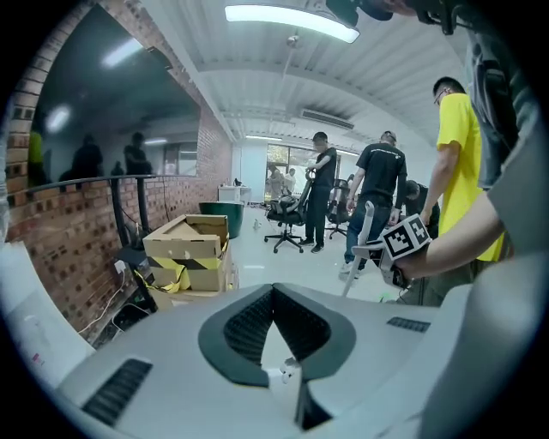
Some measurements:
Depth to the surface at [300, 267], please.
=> 65.6 in.
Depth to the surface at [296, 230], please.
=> 118.0 in.
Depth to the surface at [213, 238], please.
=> 18.3 in.
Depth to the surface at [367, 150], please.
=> 41.3 in.
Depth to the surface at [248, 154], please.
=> 195.7 in.
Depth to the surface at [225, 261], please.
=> 25.3 in.
